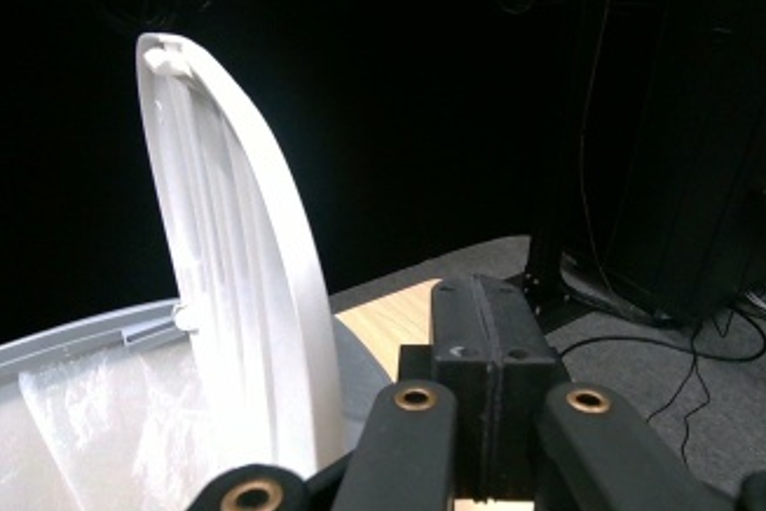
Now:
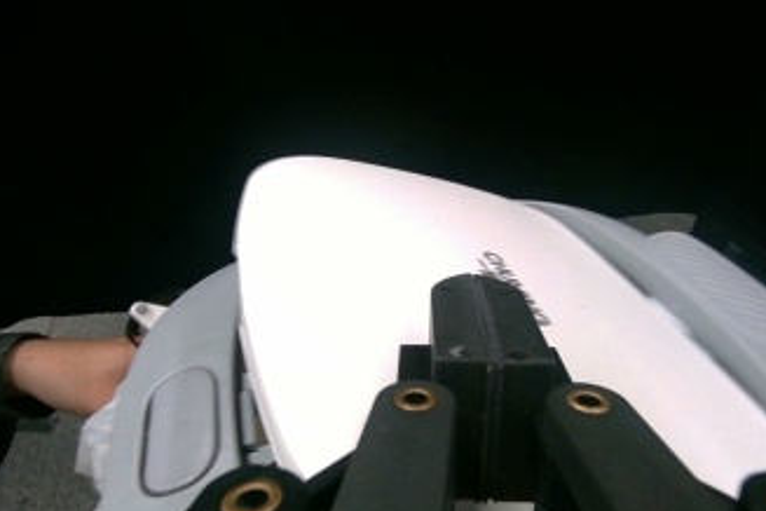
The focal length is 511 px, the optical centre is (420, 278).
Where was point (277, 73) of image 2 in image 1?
[74, 150]
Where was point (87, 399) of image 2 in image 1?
out of view
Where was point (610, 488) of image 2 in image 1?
on the gripper
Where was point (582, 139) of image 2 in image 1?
[412, 181]
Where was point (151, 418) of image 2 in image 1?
moved
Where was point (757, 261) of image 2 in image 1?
[588, 270]
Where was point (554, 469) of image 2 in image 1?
on the gripper
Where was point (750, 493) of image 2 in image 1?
on the gripper
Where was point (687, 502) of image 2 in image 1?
on the gripper
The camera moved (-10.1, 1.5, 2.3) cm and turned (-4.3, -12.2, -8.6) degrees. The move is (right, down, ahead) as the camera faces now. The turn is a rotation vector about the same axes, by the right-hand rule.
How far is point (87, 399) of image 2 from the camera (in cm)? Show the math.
Match in image 1: out of view, so can't triangulate
Depth by eye: about 35.9 cm
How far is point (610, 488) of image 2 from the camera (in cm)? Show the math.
Match in image 1: it moves with the camera, so can't triangulate
Depth by eye: about 5.6 cm
